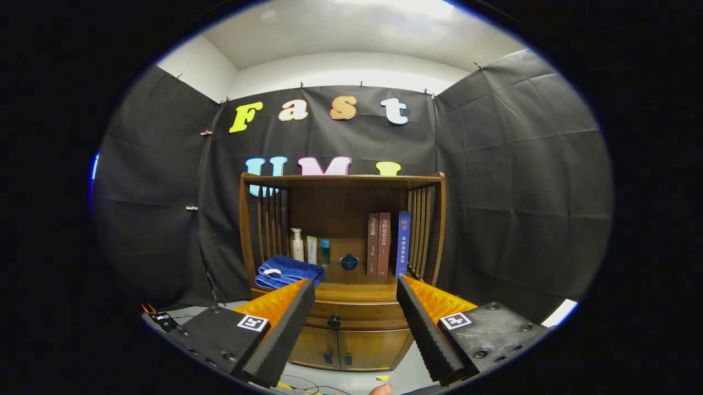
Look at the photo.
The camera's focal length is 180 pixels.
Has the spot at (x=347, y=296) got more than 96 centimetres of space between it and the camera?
No.
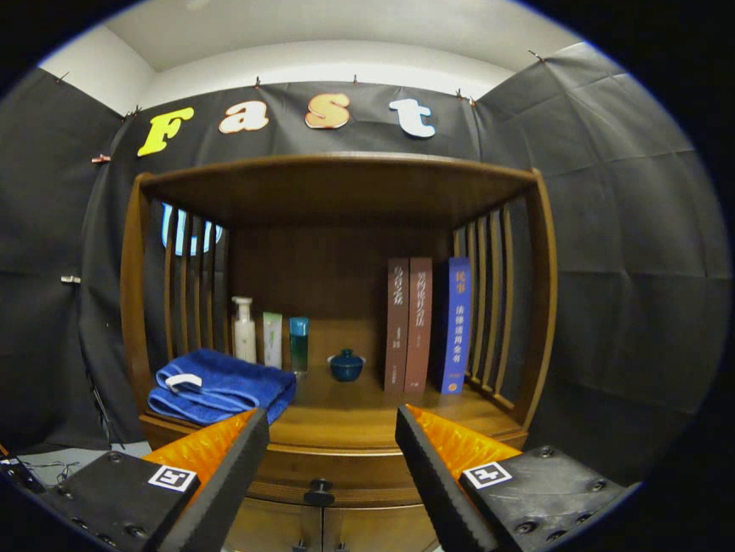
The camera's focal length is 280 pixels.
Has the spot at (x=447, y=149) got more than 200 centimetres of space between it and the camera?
No.
